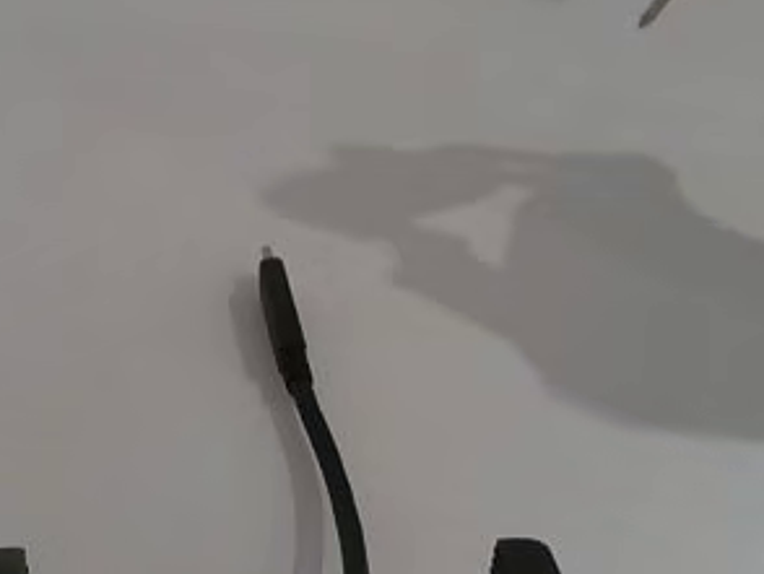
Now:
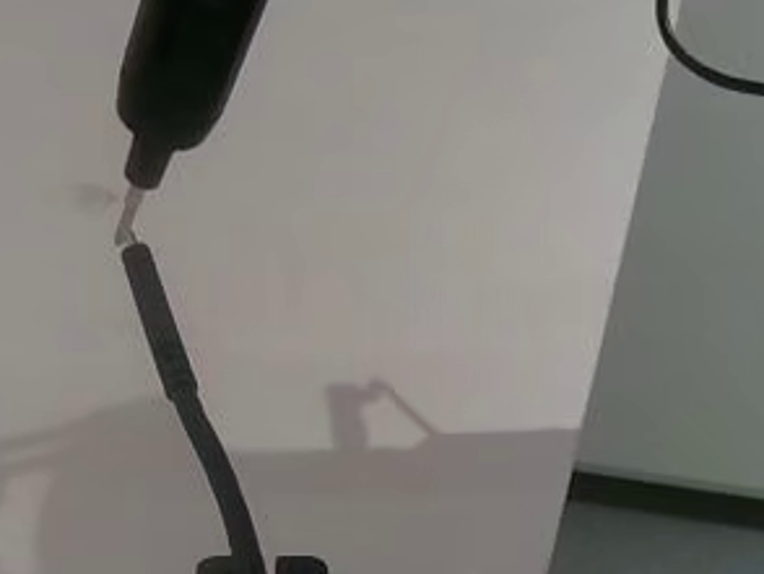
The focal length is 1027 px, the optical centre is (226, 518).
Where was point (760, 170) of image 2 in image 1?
out of view
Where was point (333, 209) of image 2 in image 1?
out of view
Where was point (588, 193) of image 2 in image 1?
out of view
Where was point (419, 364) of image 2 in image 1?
out of view
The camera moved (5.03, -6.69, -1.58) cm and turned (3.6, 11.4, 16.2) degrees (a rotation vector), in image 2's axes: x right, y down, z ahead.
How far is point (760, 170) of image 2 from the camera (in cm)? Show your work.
Same point in image 1: out of view, so can't triangulate
Estimated depth ~ 104.7 cm
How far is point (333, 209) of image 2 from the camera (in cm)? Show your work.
Same point in image 1: out of view, so can't triangulate
Estimated depth ~ 40.7 cm
